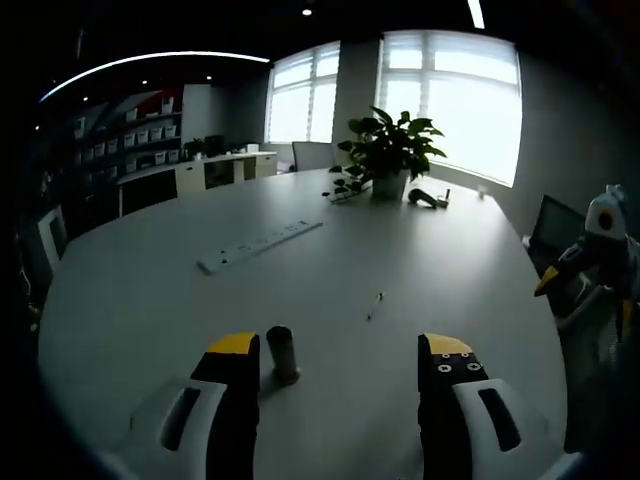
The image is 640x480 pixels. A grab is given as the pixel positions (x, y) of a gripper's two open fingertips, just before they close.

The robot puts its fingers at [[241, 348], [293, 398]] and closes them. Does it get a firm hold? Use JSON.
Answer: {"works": false, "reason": "slips"}

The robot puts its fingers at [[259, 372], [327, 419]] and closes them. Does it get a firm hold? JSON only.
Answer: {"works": false, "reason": "slips"}

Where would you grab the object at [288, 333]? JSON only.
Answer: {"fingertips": [[258, 358], [307, 353]]}

